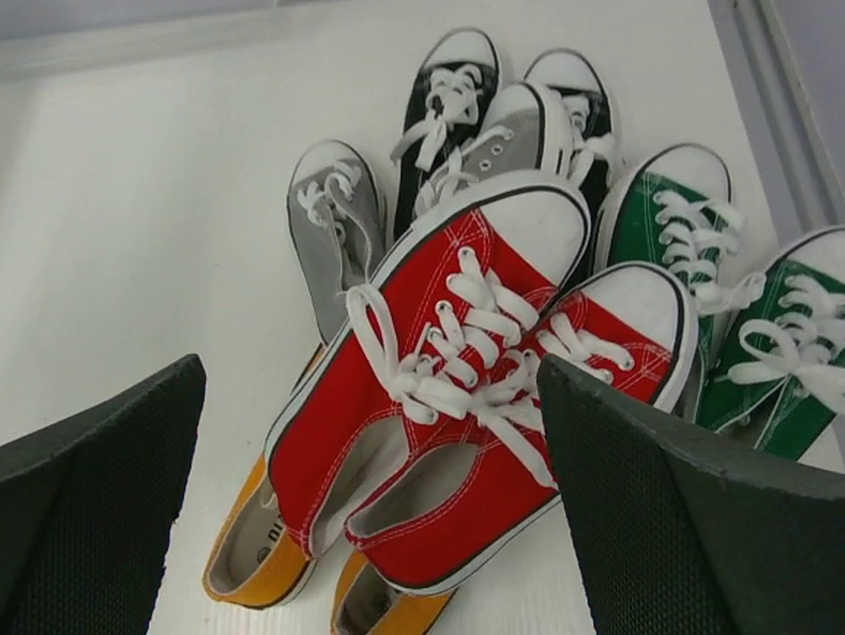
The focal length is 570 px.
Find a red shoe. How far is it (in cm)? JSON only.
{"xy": [475, 269], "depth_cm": 30.9}
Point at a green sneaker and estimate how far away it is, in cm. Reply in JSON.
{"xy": [775, 392], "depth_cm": 34.1}
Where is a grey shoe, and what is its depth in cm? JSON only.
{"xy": [334, 199], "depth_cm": 40.1}
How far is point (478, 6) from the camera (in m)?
0.618
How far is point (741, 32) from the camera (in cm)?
56.9
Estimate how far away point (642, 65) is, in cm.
54.5
